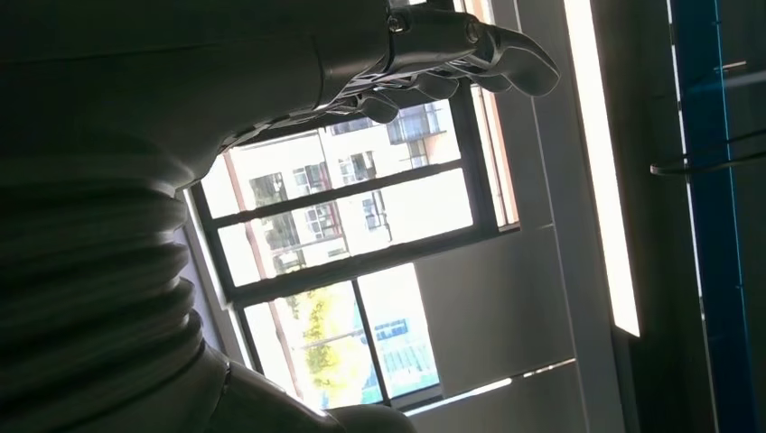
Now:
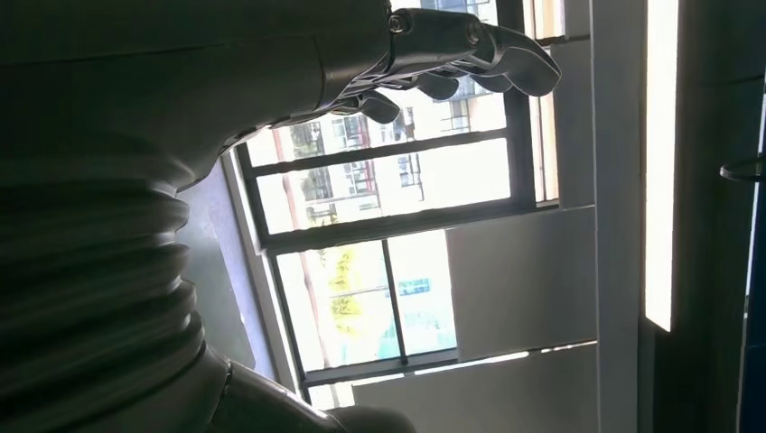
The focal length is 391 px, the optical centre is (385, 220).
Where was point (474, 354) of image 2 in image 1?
[458, 387]
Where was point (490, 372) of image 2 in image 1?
[477, 403]
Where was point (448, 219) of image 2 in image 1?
[416, 252]
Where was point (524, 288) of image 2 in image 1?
[498, 313]
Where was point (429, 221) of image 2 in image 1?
[397, 256]
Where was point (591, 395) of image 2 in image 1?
[579, 415]
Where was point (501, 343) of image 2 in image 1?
[484, 372]
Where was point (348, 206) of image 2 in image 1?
[315, 251]
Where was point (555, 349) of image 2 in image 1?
[538, 372]
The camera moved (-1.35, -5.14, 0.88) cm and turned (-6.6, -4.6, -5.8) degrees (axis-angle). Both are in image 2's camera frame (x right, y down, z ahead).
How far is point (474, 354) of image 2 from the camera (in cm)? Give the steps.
Same point in image 1: (458, 387)
Lens distortion: small
Without the rotation = (458, 387) rotated by (6.6, 4.6, 5.8) degrees = (472, 346)
Parallax in y = 346 − 354 = -8 px, too small to triangulate
Estimated depth ≈ 308.6 cm
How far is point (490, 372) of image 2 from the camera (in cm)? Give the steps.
Same point in image 1: (477, 403)
Lens distortion: small
Without the rotation = (477, 403) rotated by (6.6, 4.6, 5.8) degrees = (489, 363)
Parallax in y = 363 − 372 = -9 px, too small to triangulate
Estimated depth ≈ 310.4 cm
